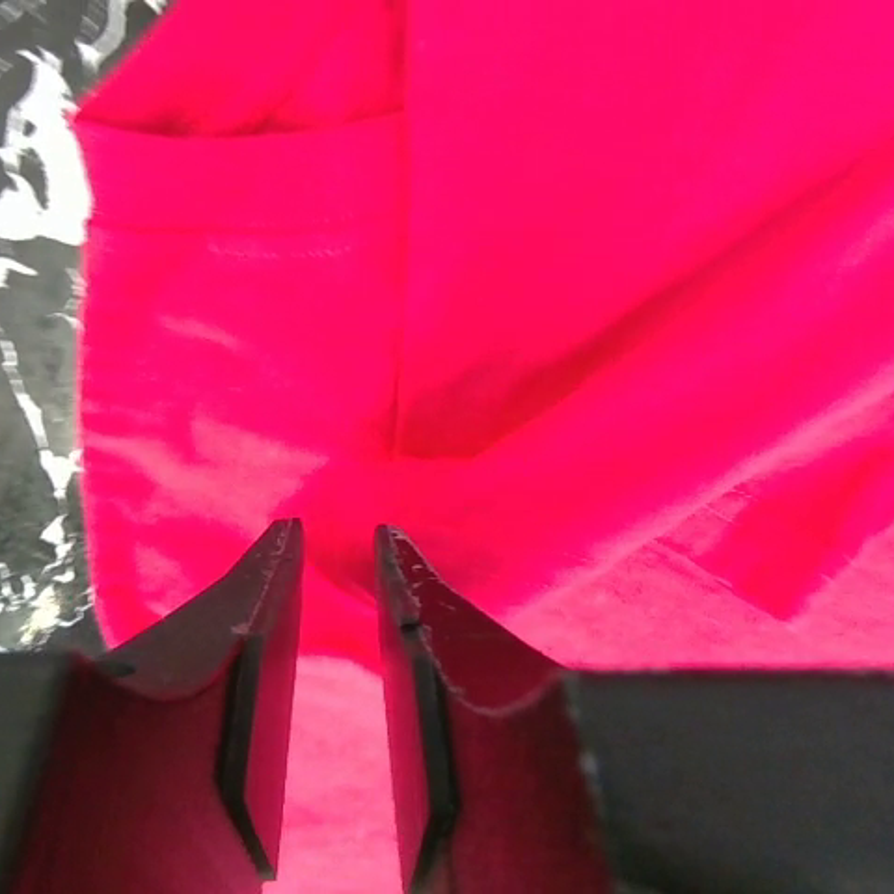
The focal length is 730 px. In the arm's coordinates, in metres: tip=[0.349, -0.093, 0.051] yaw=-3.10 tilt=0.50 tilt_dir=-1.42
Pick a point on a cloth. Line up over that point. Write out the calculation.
Cloth: pixel (557, 287)
Spot straight below the gripper: (348, 481)
Offset right in the image ≈ 0.045 m
Offset up in the image ≈ 0.049 m
Image right, in the arm's axes = (cos(yaw), sin(yaw)) = (cos(-3.10), sin(-3.10)) = (-0.999, -0.042)
Image up, in the arm's axes = (-sin(yaw), cos(yaw)) = (0.042, -0.999)
Move = offset right · image right + offset up · image up = 0.045 · (-0.999, -0.042) + 0.049 · (0.042, -0.999) = (-0.043, -0.051) m
Goal = tip + move = (0.349, -0.093) + (-0.043, -0.051) = (0.306, -0.144) m
Length of the move = √((-0.043)² + (-0.051)²) = 0.067 m
Lined up before moving (within 0.02 m)? 0.067 ≥ 0.02, so no
